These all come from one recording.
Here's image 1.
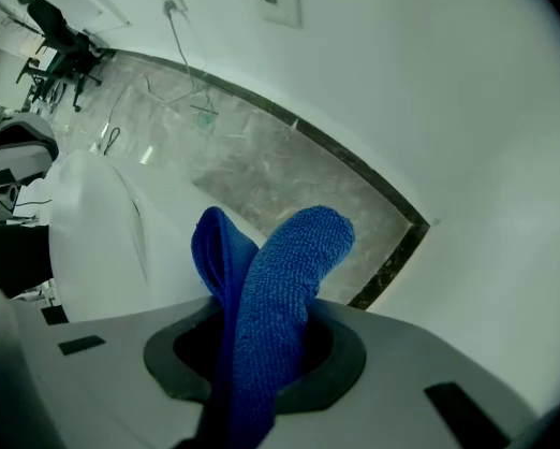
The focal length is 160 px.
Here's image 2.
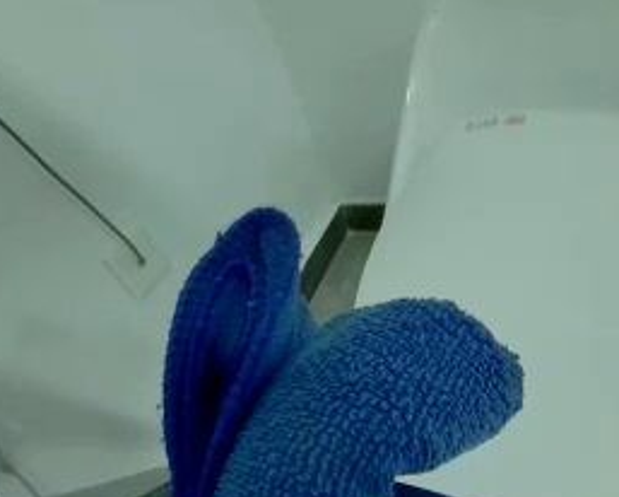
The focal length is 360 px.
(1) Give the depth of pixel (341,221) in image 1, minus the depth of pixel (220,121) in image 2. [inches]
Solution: -22.6 in
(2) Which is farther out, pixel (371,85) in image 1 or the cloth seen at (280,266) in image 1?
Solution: pixel (371,85) in image 1
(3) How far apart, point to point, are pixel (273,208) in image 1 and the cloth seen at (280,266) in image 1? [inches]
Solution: 19.3 in
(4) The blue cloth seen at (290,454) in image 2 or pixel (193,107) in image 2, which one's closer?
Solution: the blue cloth seen at (290,454) in image 2
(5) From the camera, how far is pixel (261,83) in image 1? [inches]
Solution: 15.9 in
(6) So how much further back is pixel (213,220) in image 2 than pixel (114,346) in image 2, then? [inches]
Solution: 7.3 in
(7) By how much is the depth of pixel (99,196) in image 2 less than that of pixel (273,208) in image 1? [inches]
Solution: 3.5 in
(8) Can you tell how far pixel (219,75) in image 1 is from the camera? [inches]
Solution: 17.4 in
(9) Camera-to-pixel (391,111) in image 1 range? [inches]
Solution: 9.7 in
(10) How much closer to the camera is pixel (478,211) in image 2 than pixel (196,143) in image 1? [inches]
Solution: 9.9 in
